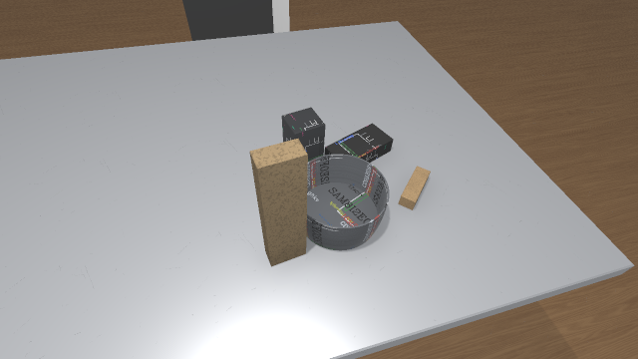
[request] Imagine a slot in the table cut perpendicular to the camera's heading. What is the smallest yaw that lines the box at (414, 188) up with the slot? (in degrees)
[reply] 60°
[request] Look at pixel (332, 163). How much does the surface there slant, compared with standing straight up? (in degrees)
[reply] 2°
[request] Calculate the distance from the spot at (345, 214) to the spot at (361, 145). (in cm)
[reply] 12.7 centimetres
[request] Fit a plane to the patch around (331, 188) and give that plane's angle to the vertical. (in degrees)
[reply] 90°
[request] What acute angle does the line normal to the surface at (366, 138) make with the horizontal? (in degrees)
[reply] 90°
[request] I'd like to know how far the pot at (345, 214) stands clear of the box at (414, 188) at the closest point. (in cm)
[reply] 3.3 centimetres
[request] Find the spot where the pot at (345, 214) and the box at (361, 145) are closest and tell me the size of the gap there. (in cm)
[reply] 1.2 centimetres
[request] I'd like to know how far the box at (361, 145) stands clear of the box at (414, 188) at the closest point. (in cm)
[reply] 5.9 centimetres
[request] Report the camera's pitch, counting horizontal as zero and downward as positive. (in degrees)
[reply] 48°
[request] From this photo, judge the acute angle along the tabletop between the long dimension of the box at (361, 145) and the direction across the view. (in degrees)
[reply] 37°
